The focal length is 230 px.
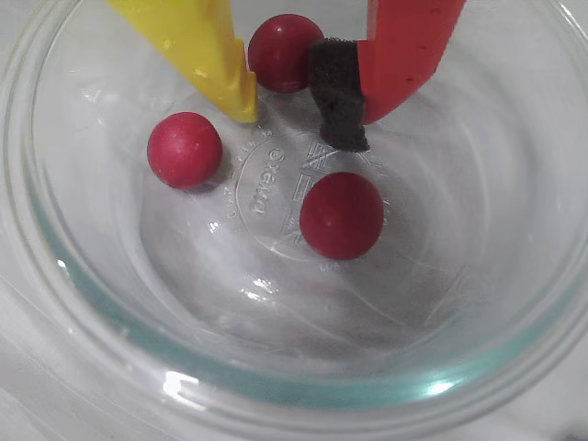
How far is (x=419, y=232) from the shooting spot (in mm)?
109

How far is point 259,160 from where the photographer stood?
11.1 centimetres

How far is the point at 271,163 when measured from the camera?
110 mm

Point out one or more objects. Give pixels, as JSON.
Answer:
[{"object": "clear glass dish", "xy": [82, 277]}]
